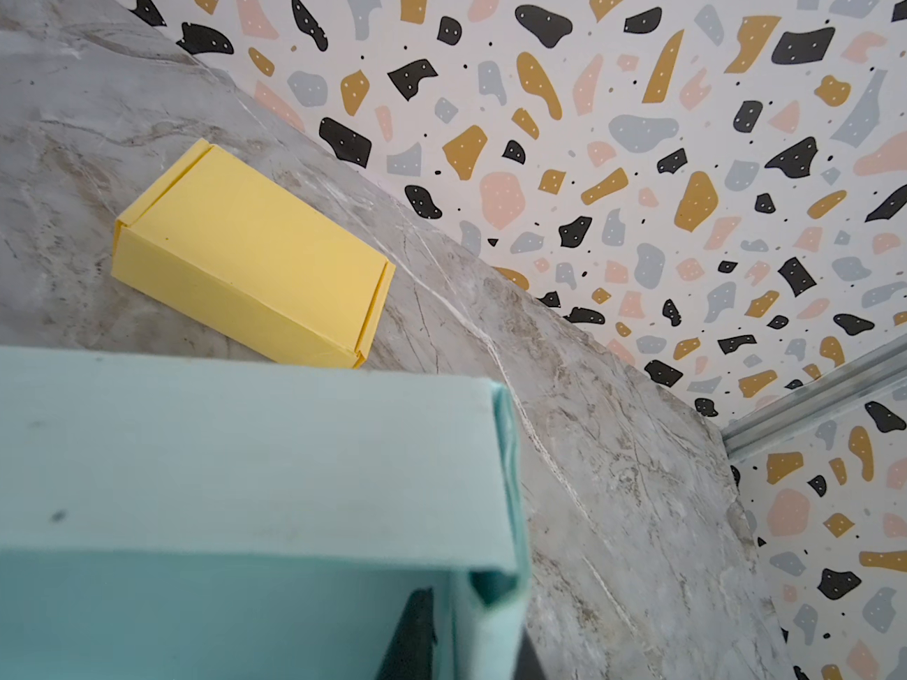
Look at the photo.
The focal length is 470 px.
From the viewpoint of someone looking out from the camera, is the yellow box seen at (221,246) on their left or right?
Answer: left
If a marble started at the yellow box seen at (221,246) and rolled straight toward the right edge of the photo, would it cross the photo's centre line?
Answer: yes
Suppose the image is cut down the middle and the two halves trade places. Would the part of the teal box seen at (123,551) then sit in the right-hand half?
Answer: yes
